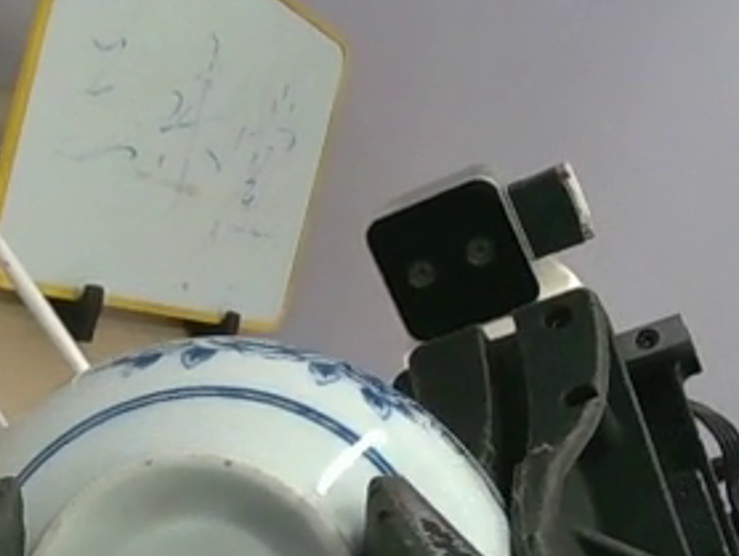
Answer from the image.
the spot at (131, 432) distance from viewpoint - 6 inches
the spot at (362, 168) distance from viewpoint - 31 inches
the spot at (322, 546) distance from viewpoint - 5 inches
